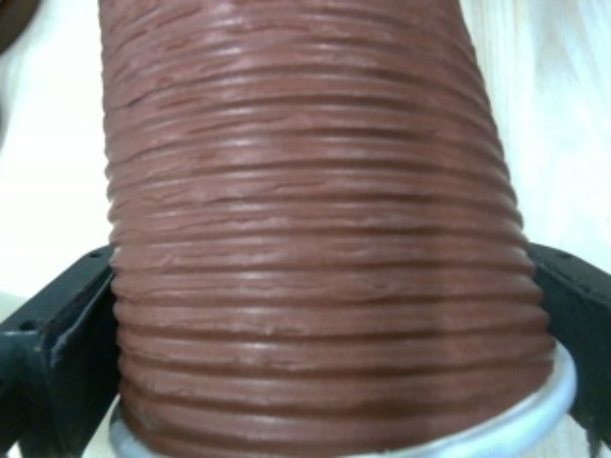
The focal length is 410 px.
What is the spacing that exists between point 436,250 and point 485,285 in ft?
0.034

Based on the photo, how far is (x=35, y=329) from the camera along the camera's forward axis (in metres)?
0.059

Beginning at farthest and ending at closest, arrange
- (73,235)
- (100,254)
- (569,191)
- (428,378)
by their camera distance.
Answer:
(73,235) → (569,191) → (100,254) → (428,378)

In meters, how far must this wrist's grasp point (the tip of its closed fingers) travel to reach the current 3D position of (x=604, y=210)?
0.101

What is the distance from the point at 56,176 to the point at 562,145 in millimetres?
222

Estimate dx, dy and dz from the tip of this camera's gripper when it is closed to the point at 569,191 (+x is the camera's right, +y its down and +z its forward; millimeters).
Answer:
(86, -19, 34)

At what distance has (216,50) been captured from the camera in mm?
57

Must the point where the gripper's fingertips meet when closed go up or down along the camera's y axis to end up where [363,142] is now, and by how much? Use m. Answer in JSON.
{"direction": "up", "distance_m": 0.018}

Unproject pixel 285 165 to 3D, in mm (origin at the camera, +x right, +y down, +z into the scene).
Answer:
(-3, -8, 54)

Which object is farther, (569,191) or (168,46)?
(569,191)

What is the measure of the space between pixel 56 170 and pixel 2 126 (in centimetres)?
5.2

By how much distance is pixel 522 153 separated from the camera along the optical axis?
15.5 centimetres

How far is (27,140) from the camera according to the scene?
0.211m

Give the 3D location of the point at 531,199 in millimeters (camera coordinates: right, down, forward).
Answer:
(80, -10, 149)

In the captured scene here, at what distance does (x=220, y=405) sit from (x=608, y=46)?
0.187 metres

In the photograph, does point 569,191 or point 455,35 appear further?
point 569,191

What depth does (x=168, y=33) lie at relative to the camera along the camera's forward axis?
6.0 cm

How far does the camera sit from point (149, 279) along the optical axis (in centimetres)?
6.0

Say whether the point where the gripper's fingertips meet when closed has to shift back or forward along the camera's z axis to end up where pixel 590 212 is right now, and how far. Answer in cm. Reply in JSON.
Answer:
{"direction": "forward", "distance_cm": 3.1}

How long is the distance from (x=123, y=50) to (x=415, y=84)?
46 millimetres

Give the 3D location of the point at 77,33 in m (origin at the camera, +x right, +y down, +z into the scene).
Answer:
(-0.129, -0.111, 0.226)

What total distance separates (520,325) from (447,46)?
0.149 ft

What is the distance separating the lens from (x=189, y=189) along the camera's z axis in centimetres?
5.7

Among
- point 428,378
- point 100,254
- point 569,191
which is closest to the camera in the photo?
point 428,378

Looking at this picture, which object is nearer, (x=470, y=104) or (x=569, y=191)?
(x=470, y=104)

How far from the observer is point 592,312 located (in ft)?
0.221

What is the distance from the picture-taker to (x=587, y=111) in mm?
154
